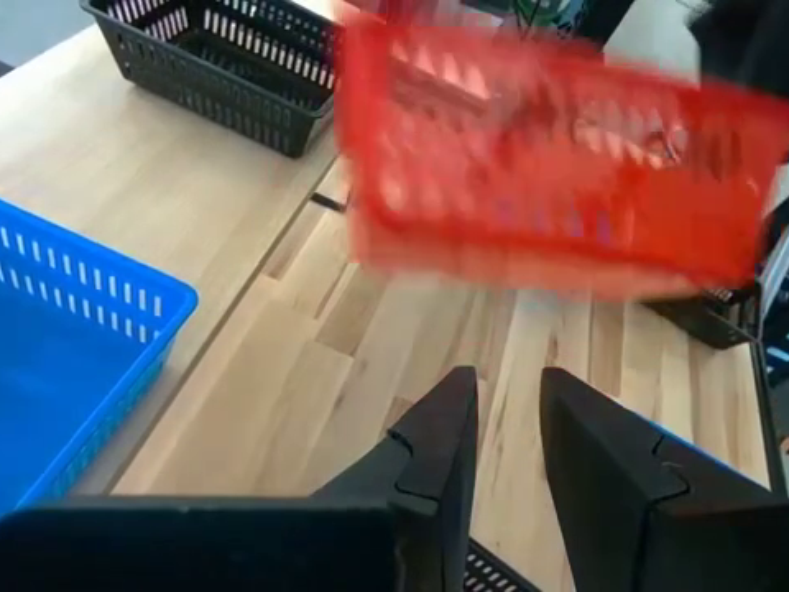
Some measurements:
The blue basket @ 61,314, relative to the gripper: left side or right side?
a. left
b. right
a
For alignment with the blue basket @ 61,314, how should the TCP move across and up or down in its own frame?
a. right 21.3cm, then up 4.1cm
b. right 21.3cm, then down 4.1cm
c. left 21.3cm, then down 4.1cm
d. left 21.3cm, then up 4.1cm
c
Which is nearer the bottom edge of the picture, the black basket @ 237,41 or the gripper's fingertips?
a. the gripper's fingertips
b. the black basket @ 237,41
a
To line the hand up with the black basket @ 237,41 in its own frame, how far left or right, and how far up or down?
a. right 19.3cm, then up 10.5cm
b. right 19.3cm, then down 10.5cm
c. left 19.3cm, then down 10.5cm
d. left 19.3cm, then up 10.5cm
d
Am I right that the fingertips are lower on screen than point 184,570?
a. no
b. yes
a
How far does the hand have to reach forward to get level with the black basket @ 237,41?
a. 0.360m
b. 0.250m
a
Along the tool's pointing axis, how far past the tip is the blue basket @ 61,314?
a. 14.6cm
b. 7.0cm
a
